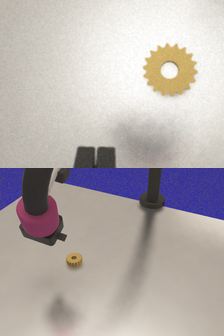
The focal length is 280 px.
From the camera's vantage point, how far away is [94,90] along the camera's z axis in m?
0.24

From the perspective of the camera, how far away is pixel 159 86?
0.724 feet

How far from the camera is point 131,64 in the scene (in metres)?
0.24

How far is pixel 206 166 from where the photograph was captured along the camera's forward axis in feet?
0.74

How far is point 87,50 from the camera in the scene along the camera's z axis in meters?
0.24

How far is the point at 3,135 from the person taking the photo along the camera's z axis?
258mm
